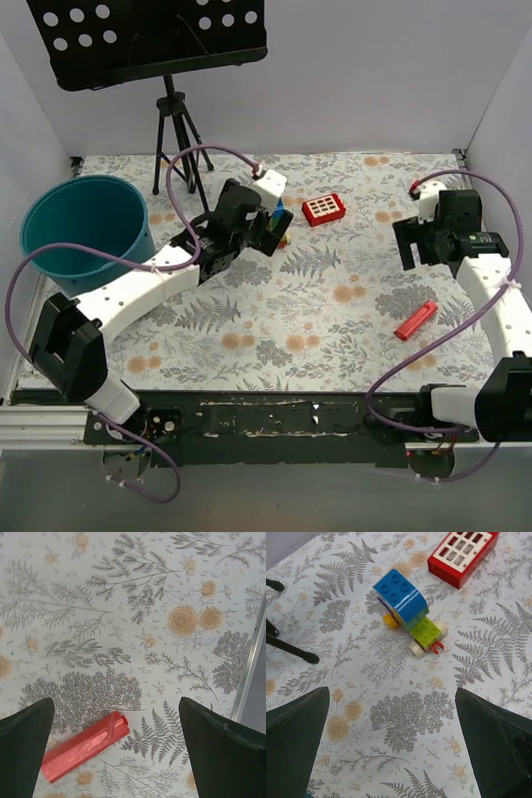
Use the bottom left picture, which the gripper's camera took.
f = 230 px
[request] Is the gap between the fingertips and the roll at [85, 746] smaller than 0.3 m?
(1) Yes
(2) No
[reply] (1) Yes
